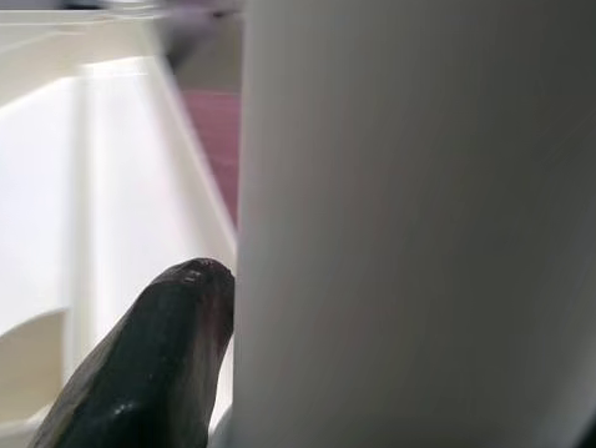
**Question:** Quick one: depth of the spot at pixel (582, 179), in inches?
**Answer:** Approximately 2.1 inches.

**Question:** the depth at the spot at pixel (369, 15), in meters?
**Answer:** Approximately 0.052 meters.

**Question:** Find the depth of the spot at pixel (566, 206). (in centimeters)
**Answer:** Approximately 5.6 centimeters.

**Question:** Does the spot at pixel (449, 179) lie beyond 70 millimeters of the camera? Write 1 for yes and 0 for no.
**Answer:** 0

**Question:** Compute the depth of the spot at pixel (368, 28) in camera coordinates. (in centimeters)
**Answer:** Approximately 5.2 centimeters.

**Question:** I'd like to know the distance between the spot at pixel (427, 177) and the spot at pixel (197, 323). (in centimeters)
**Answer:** Approximately 3.8 centimeters.

